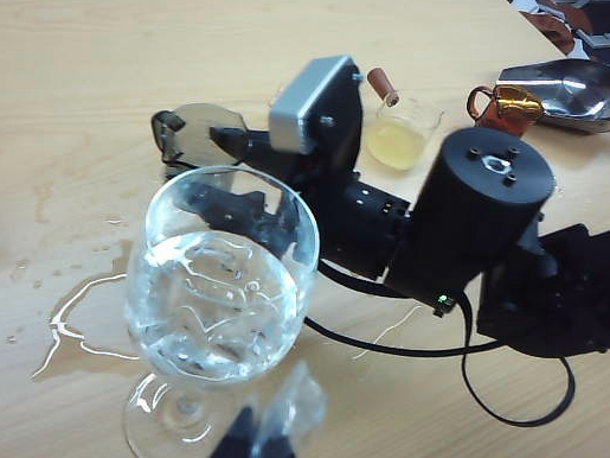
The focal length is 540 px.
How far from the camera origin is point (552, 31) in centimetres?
211.2

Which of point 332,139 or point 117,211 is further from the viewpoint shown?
point 117,211

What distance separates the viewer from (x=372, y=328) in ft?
1.393

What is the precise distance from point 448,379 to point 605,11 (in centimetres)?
307.5

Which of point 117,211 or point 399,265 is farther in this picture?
point 117,211

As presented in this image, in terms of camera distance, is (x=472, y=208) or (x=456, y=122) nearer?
(x=472, y=208)

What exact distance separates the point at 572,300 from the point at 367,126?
33.3 centimetres

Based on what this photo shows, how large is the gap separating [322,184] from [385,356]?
0.511 feet

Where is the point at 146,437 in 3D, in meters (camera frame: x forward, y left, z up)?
(0.335, 0.097, -0.127)

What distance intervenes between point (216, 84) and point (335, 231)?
29.7 centimetres

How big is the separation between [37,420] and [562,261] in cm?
32.0

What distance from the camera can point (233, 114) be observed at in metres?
0.415

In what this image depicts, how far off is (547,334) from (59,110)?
1.400 feet

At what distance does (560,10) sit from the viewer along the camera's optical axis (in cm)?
243.4

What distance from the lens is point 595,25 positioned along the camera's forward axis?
2659mm

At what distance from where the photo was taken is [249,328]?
21.9 centimetres

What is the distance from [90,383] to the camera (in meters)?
0.345

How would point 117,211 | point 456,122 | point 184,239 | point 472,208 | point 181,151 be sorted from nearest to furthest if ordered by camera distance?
point 184,239
point 472,208
point 181,151
point 117,211
point 456,122

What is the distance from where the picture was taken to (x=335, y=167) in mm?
328

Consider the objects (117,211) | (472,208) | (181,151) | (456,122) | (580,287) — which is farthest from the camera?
(456,122)

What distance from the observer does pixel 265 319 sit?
0.219 meters

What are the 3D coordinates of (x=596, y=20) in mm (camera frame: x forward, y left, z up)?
(2696, -1476, 1054)

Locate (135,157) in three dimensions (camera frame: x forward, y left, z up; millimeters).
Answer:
(468, 147, 62)
